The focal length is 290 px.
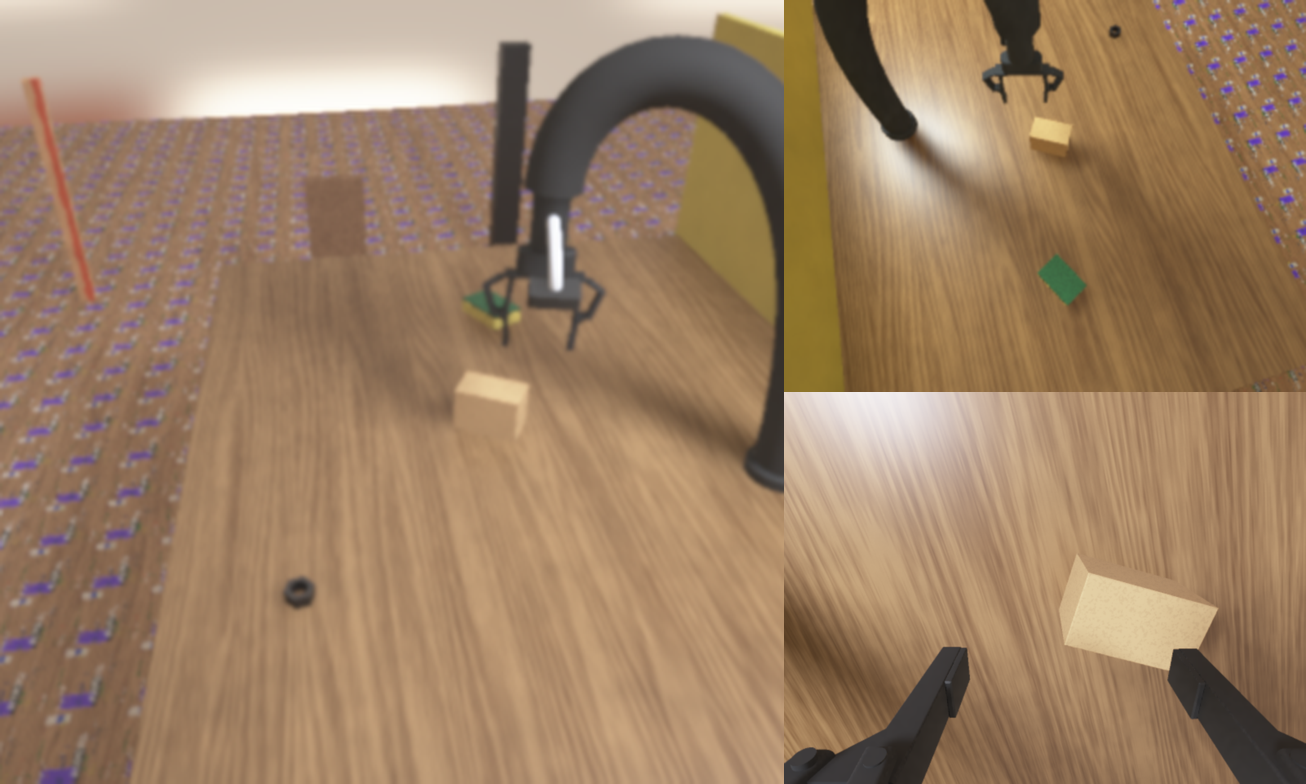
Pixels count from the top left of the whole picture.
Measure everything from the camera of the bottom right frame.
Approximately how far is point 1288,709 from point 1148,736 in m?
0.148

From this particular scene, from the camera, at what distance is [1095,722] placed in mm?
312

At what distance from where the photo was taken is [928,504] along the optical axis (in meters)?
0.243

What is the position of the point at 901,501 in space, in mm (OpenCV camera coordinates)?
(-119, -71, 242)

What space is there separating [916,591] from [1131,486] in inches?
8.15

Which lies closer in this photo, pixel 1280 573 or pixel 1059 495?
pixel 1059 495

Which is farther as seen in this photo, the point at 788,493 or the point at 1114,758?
the point at 1114,758

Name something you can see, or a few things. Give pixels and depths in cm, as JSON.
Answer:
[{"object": "box", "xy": [1131, 613], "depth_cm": 20.0}]

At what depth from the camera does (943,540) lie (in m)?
0.252

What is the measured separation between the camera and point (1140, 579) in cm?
22.0

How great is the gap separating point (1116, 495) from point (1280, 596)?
7.13 inches

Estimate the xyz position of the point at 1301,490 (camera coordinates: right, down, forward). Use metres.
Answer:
(0.212, -0.081, 0.243)

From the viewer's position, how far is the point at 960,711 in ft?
1.003

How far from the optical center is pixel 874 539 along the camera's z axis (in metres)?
0.251

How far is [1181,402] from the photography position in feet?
0.730

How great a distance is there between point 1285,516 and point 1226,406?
0.104 meters

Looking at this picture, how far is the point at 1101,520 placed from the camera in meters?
0.248

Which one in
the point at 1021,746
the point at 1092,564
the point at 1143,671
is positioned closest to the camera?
the point at 1092,564
